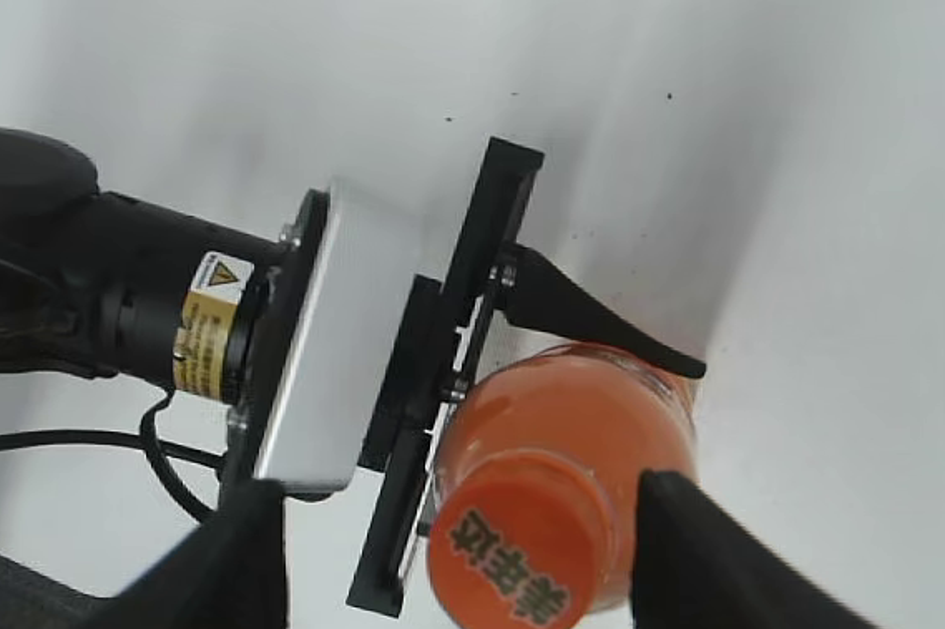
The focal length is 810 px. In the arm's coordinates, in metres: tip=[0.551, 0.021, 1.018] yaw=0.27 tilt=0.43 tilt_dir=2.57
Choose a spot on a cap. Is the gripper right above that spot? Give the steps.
Cap: at (520, 546)
Spot straight below the gripper: (495, 502)
Gap right in the image ≈ 0.005 m
Gap up in the image ≈ -0.008 m
Image right, in the arm's axes = (cos(yaw), sin(yaw)) = (cos(0.27), sin(0.27)) = (0.964, 0.267)
Image up, in the arm's axes = (-sin(yaw), cos(yaw)) = (-0.267, 0.964)
Move = gap right * image right + gap up * image up = 0.005 * (0.964, 0.267) + (-0.008) * (-0.267, 0.964) = (0.007, -0.006) m
Target = tip + move = (0.551, 0.021) + (0.007, -0.006) = (0.558, 0.015) m
Length of the move = sqrt(0.007^2 + (-0.006)^2) = 0.009 m
Lined up (within 0.02 m)? 0.009 < 0.02, so yes
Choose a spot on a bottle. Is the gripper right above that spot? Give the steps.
Bottle: at (550, 443)
Spot straight below the gripper: (495, 502)
Gap right in the image ≈ 0.007 m
Gap up in the image ≈ 0.006 m
Image right, in the arm's axes = (cos(yaw), sin(yaw)) = (cos(0.27), sin(0.27)) = (0.964, 0.267)
Image up, in the arm's axes = (-sin(yaw), cos(yaw)) = (-0.267, 0.964)
Move = gap right * image right + gap up * image up = 0.007 * (0.964, 0.267) + 0.006 * (-0.267, 0.964) = (0.005, 0.008) m
Target = tip + move = (0.551, 0.021) + (0.005, 0.008) = (0.556, 0.029) m
Length of the move = sqrt(0.005^2 + 0.008^2) = 0.009 m
Lined up (within 0.02 m)? 0.009 < 0.02, so yes
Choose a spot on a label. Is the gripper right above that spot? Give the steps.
Label: at (221, 277)
Spot straight below the gripper: (495, 502)
Gap right in the image ≈ -0.110 m
Gap up in the image ≈ 0.039 m
Image right, in the arm's axes = (cos(yaw), sin(yaw)) = (cos(0.27), sin(0.27)) = (0.964, 0.267)
Image up, in the arm's axes = (-sin(yaw), cos(yaw)) = (-0.267, 0.964)
Move = gap right * image right + gap up * image up = -0.110 * (0.964, 0.267) + 0.039 * (-0.267, 0.964) = (-0.116, 0.008) m
Target = tip + move = (0.551, 0.021) + (-0.116, 0.008) = (0.435, 0.029) m
Length of the move = sqrt((-0.116)^2 + 0.008^2) = 0.116 m
Lined up (within 0.02 m)? 0.116 >= 0.02, so no
